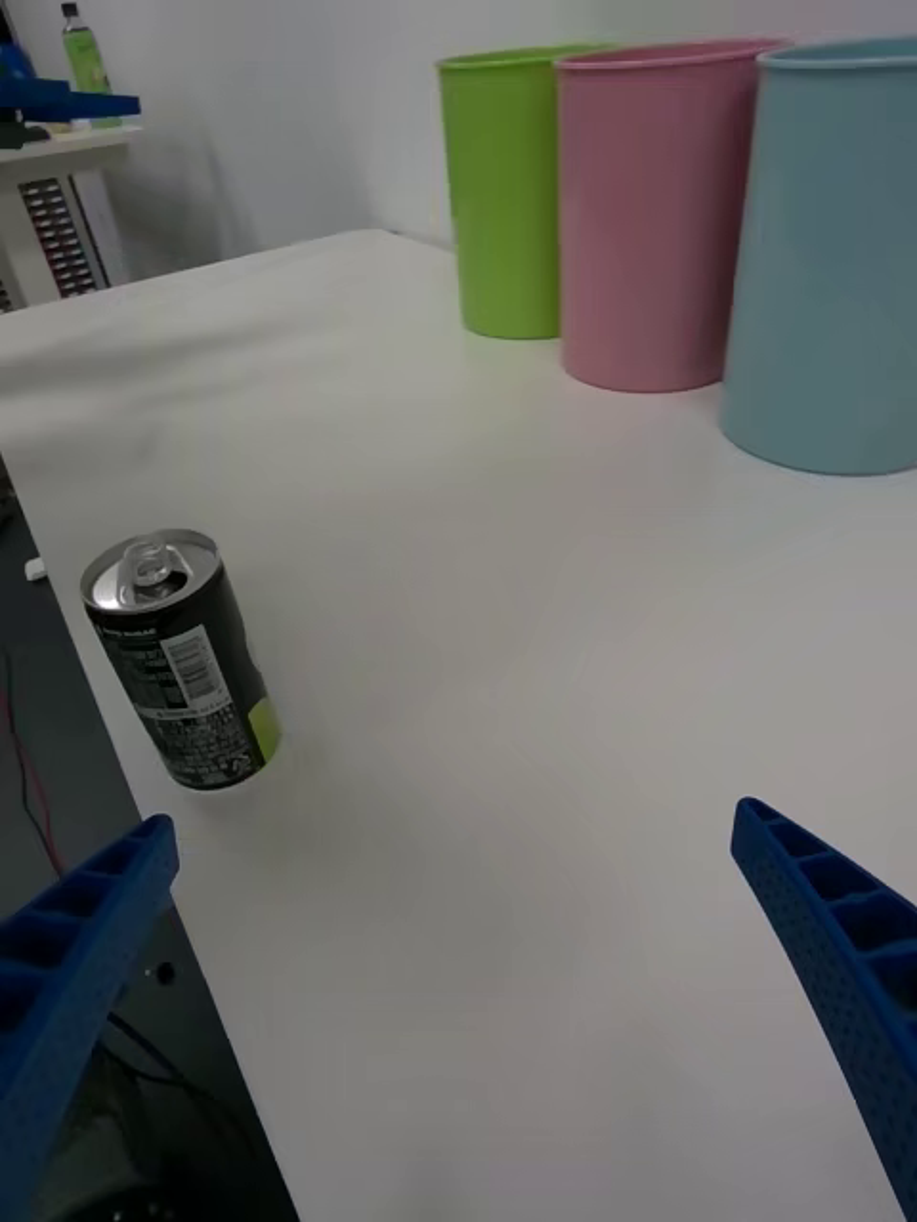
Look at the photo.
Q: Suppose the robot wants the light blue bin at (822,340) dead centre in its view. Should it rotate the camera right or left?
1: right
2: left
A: 1
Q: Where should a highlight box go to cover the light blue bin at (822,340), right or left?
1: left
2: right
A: 2
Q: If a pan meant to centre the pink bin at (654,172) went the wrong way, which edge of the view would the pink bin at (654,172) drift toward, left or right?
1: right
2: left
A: 1
